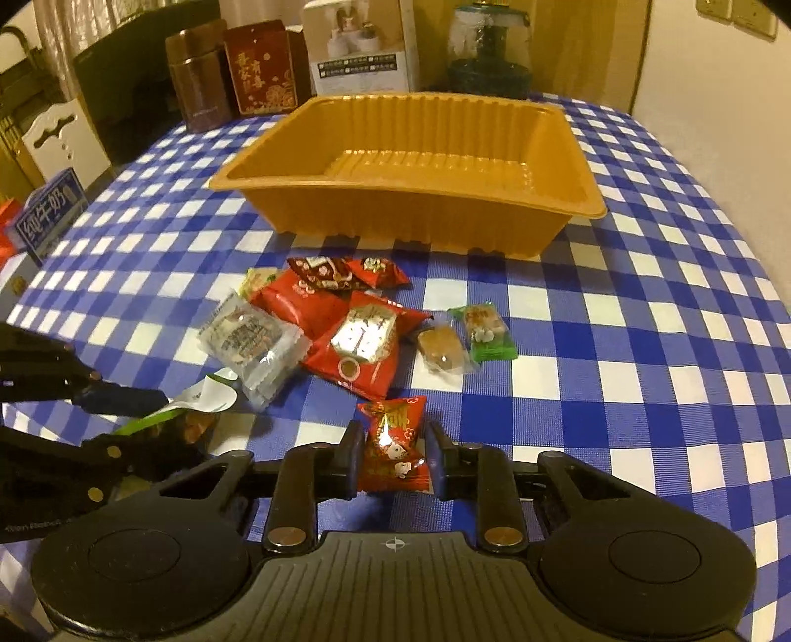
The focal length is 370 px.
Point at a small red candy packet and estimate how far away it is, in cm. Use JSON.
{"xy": [355, 355], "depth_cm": 18.4}
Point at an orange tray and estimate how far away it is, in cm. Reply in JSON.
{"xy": [454, 172], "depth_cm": 32.9}
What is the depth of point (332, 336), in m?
0.193
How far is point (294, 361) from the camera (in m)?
0.192
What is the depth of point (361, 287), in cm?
22.8
